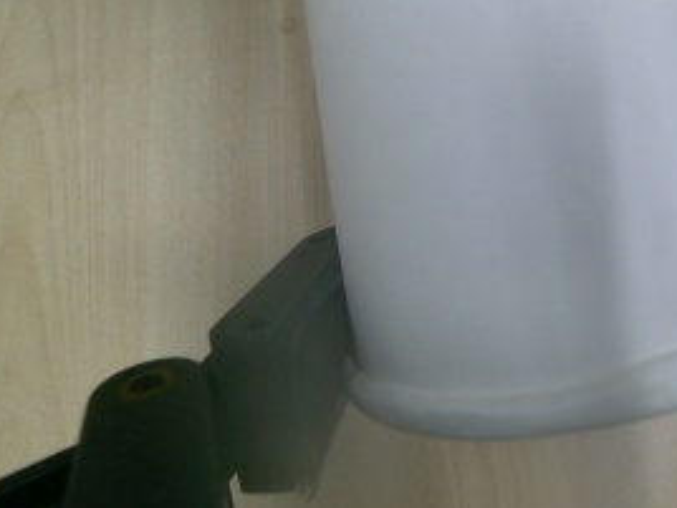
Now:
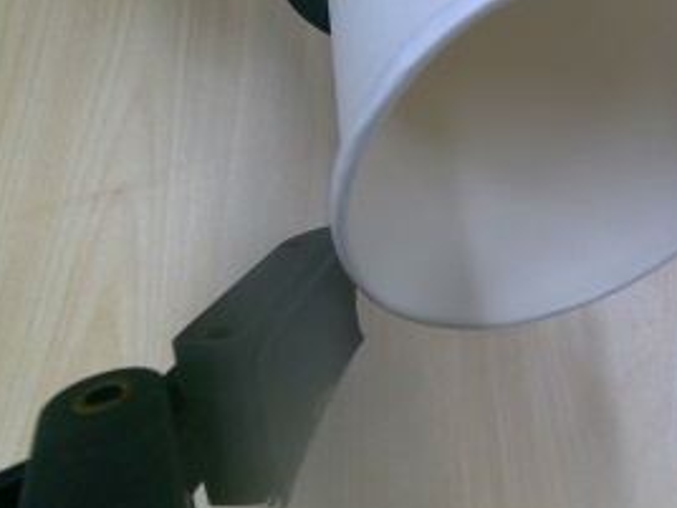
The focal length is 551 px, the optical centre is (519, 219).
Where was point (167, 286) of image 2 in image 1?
[88, 206]
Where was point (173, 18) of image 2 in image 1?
out of view
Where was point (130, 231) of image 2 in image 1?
[35, 143]
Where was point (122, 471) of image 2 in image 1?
on the gripper
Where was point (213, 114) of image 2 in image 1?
[125, 4]
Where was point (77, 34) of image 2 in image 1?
out of view
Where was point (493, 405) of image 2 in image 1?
hidden
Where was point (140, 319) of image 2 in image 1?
[58, 244]
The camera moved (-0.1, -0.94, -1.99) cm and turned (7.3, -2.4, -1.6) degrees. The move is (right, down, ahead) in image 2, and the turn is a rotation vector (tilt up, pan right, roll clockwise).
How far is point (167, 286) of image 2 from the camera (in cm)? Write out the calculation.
In image 1: (88, 206)
Lens distortion: small
With the camera's turn undone = (88, 206) rotated by (-7.3, 2.4, 1.6) degrees = (122, 264)
Parallax in x = 122 - 167 = -45 px
Pixels from centre = 122 - 519 = -397 px
Depth = (focal length · move right - pixels from centre · move ahead) / parallax = (551 · (-0.1) - (-397) · (-1.99)) / (-45) = (-55.1 - 790.03) / (-45) = -845.13 / (-45) = 18.8 cm
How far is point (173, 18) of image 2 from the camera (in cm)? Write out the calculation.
In image 1: out of view, so can't triangulate
Depth ≈ 21.7 cm
